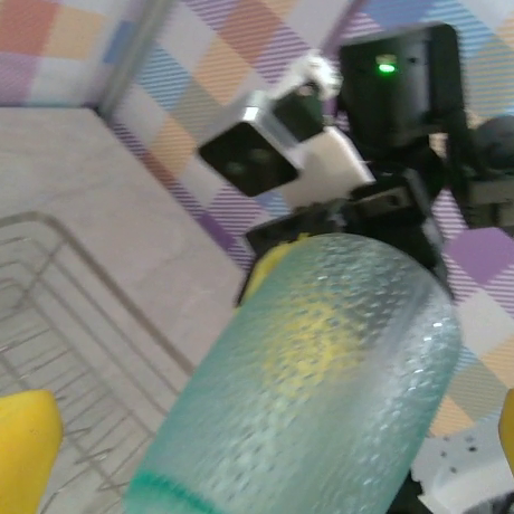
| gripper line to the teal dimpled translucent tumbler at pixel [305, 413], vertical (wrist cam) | Down by 0.4 in |
